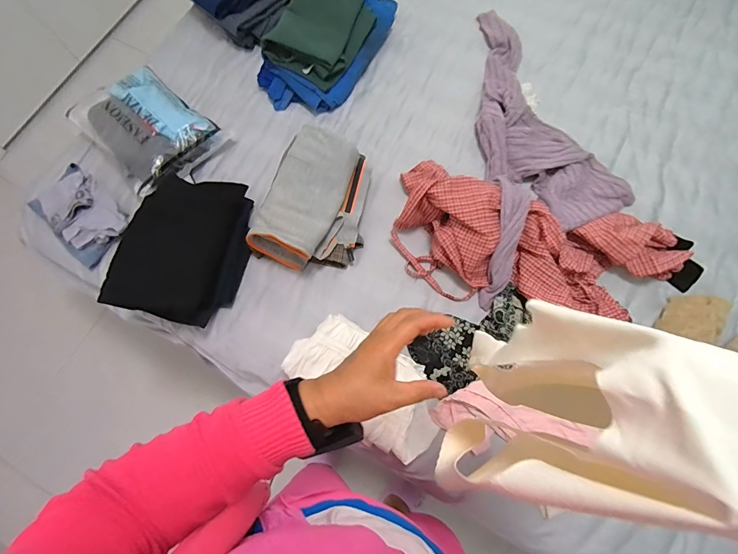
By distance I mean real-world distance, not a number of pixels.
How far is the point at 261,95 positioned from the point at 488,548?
54.93 inches

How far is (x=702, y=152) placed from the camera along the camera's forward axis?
923mm

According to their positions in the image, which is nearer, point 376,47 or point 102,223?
point 102,223

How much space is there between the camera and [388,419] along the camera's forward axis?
0.697 m

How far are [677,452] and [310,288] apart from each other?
0.704 meters

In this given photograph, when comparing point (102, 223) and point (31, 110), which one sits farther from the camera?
point (31, 110)

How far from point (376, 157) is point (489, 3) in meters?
0.592

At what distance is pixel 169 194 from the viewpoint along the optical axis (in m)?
0.753

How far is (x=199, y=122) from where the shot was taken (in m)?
0.876

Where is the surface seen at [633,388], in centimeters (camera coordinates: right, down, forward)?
(12.1, 5.1, 17.7)

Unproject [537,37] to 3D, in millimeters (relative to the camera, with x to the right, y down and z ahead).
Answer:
(450, -641, 1061)

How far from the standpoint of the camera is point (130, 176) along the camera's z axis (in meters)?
0.846

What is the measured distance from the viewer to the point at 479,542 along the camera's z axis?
1.091 metres

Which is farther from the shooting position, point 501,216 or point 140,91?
point 140,91

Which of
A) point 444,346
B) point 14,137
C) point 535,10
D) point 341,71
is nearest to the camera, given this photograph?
point 444,346

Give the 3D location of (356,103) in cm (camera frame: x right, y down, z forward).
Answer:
(-3.4, -43.8, 97.6)

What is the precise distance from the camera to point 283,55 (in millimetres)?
929

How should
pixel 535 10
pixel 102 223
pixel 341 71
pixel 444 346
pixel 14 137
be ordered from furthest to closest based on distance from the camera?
pixel 14 137
pixel 535 10
pixel 341 71
pixel 102 223
pixel 444 346

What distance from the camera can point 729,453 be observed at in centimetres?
14.9

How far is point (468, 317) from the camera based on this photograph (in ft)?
2.639

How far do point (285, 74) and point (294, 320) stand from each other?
0.608 meters

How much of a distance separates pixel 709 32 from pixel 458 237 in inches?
36.84

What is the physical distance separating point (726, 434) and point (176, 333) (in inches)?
34.55
